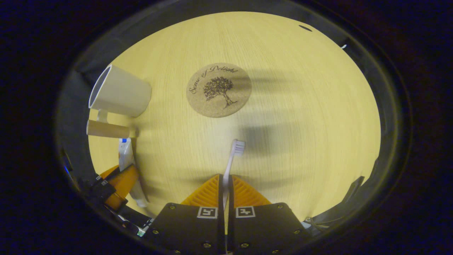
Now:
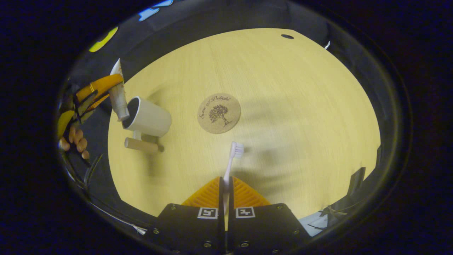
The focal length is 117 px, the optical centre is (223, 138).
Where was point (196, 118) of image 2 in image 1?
[185, 93]
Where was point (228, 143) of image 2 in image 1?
[228, 132]
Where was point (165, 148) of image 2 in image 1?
[139, 133]
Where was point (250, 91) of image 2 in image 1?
[265, 67]
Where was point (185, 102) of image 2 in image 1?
[174, 72]
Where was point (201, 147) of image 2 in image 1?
[188, 135]
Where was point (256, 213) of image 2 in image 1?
on the gripper
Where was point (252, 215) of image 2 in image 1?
on the gripper
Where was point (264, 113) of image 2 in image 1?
[281, 97]
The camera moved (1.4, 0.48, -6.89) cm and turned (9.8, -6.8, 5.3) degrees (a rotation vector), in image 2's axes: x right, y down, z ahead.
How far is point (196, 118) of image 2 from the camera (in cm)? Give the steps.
In image 1: (185, 93)
Lens distortion: too large to triangulate
Depth by eye ~ 23.5 cm
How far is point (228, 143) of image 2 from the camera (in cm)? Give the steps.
In image 1: (228, 132)
Lens distortion: small
Without the rotation = (228, 132) rotated by (-9.8, 6.8, -5.3) degrees = (242, 151)
Shift in x = 242 - 228 = 14 px
Pixels from centre = 242 - 223 = 19 px
Depth = (focal length * move right - pixels from centre * move ahead) / shift = (117 * 1.4 - 19 * (-6.89)) / 14 = (163.8 - (-130.91)) / 14 = 294.71 / 14 = 21.1 cm
